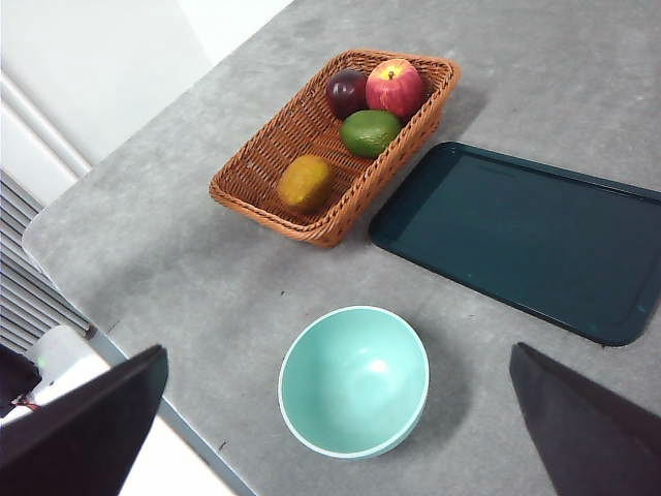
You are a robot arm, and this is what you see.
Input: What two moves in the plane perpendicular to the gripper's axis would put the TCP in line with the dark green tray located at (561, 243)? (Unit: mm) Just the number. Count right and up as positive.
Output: [203, -80]
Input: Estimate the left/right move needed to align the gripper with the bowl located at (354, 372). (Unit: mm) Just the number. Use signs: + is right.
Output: 13
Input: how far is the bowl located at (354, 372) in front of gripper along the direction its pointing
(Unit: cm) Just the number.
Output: 23.7
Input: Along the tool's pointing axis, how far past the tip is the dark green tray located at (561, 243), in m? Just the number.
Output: 0.296
